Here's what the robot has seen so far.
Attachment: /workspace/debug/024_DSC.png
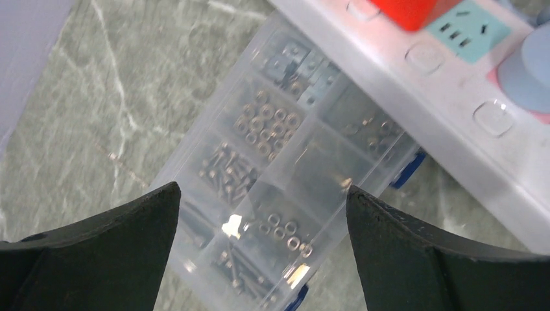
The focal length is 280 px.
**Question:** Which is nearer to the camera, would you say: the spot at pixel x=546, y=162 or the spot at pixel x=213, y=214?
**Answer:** The spot at pixel x=546, y=162

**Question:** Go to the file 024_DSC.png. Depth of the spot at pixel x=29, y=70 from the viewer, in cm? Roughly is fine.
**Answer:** 32 centimetres

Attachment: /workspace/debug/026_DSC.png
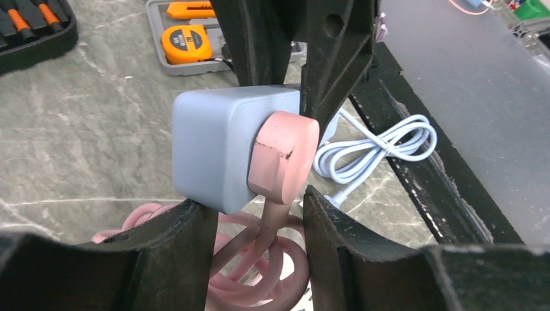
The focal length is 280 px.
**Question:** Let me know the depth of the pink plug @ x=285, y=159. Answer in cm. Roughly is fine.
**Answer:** 10 centimetres

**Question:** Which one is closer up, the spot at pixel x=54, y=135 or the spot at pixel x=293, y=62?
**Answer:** The spot at pixel x=54, y=135

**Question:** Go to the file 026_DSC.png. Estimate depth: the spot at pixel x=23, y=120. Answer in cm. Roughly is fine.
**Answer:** 29 centimetres

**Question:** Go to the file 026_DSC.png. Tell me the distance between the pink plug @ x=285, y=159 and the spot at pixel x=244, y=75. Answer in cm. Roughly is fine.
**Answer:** 7 centimetres

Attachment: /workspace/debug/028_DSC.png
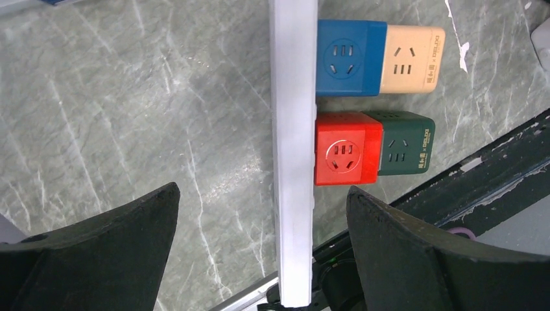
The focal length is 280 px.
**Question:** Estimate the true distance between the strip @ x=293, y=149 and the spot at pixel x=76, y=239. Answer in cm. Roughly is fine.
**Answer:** 17 centimetres

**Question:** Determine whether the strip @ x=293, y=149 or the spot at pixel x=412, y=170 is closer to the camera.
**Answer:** The strip @ x=293, y=149

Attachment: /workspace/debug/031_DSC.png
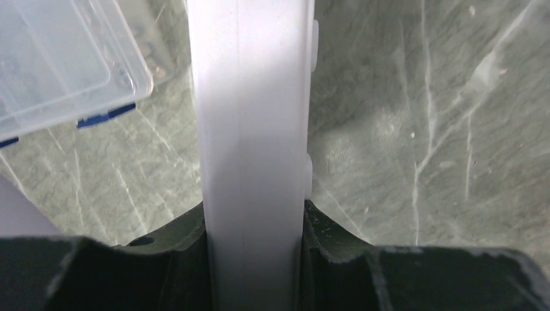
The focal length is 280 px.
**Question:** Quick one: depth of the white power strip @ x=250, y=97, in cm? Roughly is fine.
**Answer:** 7 centimetres

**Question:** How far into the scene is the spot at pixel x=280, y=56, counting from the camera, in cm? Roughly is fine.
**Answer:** 7 centimetres

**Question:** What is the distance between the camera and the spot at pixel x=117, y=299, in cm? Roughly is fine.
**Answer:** 5 centimetres

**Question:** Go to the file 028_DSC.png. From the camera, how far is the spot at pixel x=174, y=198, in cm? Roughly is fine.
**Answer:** 14 centimetres

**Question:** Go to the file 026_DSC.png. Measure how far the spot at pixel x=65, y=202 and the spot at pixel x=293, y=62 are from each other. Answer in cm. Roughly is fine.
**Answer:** 33 centimetres

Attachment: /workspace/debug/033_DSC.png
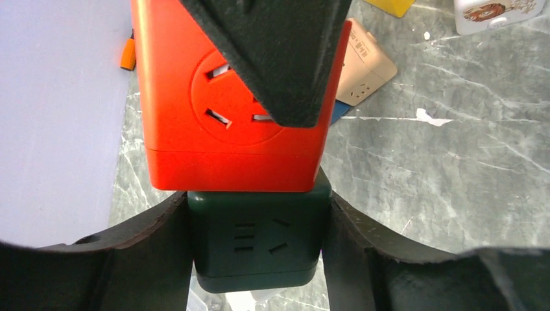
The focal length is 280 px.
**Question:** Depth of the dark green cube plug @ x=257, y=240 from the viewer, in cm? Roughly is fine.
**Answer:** 11 centimetres

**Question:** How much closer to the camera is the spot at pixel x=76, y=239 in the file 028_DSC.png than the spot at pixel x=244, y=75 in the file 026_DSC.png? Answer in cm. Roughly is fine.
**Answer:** 7 centimetres

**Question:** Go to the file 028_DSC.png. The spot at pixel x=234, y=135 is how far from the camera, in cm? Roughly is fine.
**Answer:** 30 centimetres

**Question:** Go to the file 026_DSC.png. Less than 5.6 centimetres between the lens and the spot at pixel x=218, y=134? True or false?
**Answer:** False

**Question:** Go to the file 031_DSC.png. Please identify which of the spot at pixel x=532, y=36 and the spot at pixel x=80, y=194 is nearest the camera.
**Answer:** The spot at pixel x=532, y=36

